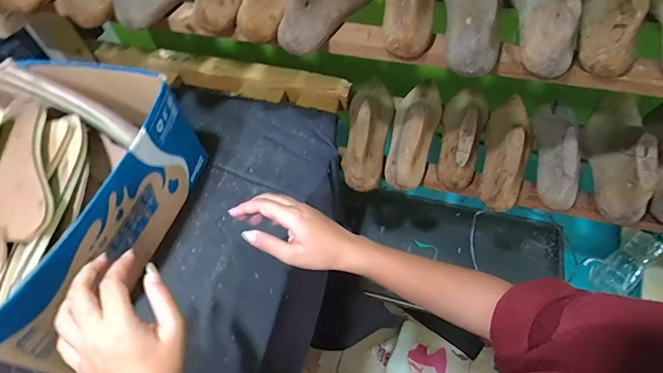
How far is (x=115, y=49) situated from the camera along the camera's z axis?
82.5cm

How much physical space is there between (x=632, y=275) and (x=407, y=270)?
1.952ft

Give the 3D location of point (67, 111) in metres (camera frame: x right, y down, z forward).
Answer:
(-0.334, -0.095, 0.490)

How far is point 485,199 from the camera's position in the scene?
57.7 cm

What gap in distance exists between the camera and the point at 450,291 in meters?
0.417

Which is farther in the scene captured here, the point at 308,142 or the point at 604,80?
the point at 308,142

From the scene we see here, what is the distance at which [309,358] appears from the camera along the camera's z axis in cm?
130.8

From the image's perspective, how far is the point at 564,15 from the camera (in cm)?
37.8

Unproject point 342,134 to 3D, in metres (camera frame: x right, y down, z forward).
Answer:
(0.019, -0.091, 0.675)

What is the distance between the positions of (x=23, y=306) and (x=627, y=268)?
0.938 m

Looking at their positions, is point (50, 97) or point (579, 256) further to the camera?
point (579, 256)

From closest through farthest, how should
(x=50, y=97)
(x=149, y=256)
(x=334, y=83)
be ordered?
(x=50, y=97), (x=149, y=256), (x=334, y=83)

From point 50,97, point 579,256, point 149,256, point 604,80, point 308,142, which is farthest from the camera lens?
point 579,256

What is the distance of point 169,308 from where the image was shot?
12.42 inches

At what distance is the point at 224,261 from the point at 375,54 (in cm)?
33.9

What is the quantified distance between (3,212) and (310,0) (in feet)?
1.251

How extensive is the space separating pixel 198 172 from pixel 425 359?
1.011 metres

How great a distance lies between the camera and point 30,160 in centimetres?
40.5

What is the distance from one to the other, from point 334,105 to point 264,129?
0.467ft

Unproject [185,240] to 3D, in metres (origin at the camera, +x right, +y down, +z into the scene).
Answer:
(-0.212, 0.078, 0.562)

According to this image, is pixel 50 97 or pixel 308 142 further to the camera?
pixel 308 142

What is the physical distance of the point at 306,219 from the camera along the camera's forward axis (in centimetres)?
39.4

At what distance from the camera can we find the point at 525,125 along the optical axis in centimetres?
67.3
